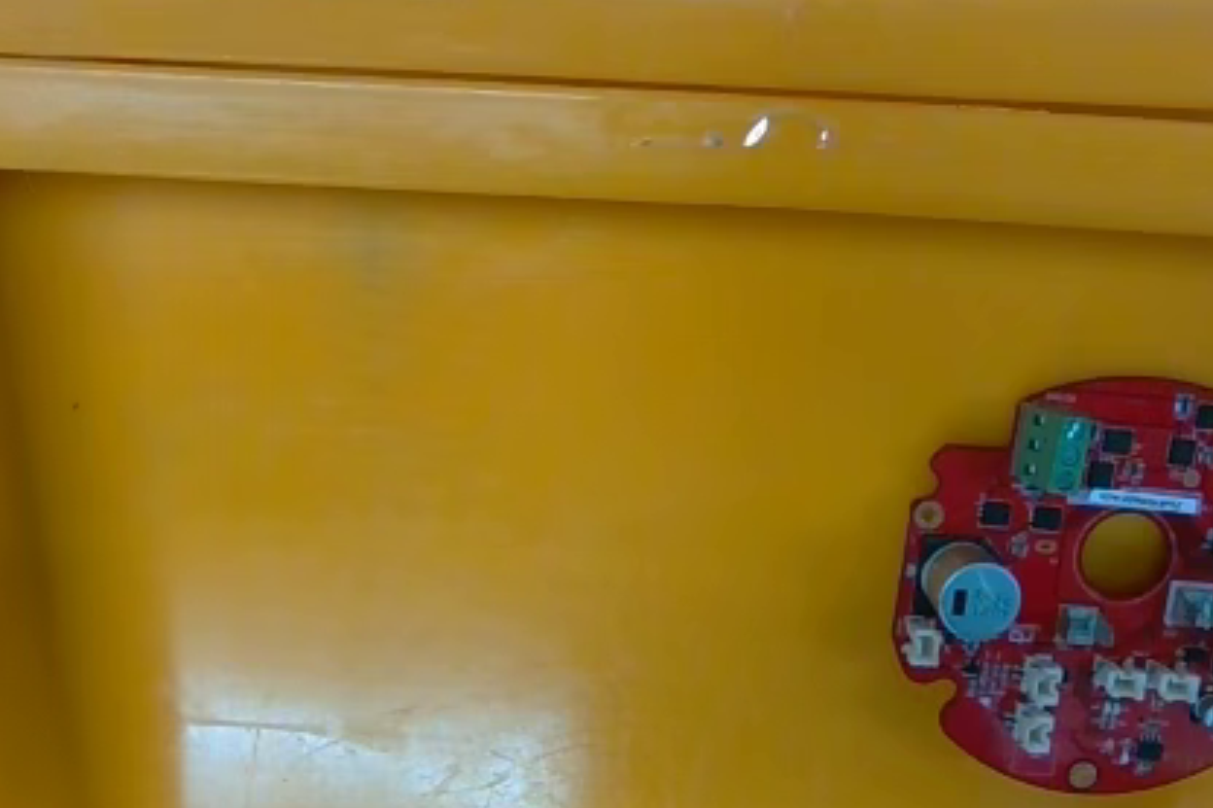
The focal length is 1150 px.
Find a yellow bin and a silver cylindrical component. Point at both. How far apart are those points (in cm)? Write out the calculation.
Yellow bin: at (380, 374), depth ≈ 24.0 cm
Silver cylindrical component: at (972, 596), depth ≈ 22.6 cm
Offset across the image ≈ 12.8 cm
Depth offset = 24.0 - 22.6 = 1.4 cm
Distance = √(offset across the image² + depth offset²) = √(12.8² + 1.4²) = 12.9 cm
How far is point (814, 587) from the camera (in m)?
0.25
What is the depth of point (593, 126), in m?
0.16
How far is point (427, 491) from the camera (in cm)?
24.9
